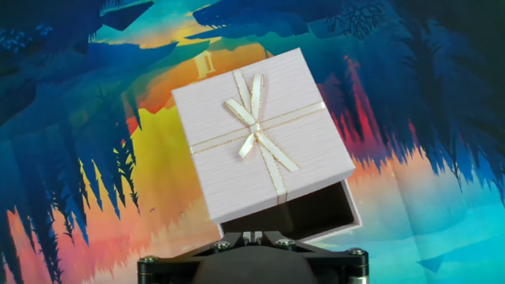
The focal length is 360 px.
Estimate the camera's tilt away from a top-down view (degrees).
4
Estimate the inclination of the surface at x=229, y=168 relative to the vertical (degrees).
75
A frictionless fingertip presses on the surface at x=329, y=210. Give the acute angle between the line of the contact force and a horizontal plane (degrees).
75
